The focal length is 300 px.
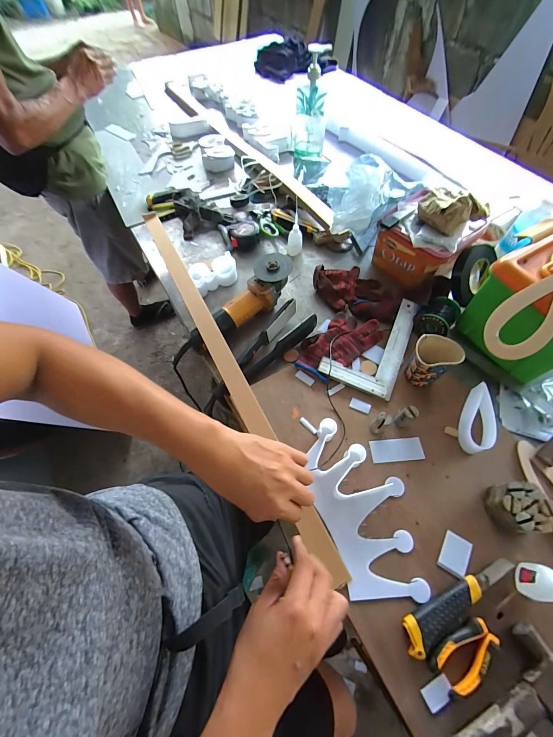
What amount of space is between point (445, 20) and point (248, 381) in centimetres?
230.8

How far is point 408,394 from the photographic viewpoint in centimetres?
58.8

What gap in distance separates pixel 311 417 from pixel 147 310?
4.297 ft

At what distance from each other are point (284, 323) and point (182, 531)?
444mm

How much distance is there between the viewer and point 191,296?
0.673 meters

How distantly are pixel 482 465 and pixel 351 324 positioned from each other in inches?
14.75

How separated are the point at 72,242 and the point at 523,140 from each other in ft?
8.053

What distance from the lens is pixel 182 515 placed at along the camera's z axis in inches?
17.99

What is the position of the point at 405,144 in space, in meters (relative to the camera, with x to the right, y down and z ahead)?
(0.555, -0.969, 1.289)

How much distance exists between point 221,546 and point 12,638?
0.285 meters

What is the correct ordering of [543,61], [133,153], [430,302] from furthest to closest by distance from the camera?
[543,61], [133,153], [430,302]

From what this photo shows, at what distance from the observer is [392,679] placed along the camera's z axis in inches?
15.70

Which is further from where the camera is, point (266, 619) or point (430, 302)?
point (430, 302)

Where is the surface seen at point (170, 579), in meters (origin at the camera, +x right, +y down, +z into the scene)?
(-0.132, 0.263, 0.371)

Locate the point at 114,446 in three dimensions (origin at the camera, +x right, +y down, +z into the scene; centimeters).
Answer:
(-68.9, 33.4, 127.0)

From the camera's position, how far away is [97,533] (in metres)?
0.297

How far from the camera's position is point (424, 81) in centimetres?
173.4

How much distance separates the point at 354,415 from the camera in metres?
0.574

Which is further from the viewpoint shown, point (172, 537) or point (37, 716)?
point (172, 537)

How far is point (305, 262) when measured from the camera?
2.625 feet

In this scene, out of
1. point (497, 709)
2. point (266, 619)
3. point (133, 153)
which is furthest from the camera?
point (133, 153)

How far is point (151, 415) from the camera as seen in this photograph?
1.074ft

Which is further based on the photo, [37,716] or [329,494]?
[329,494]
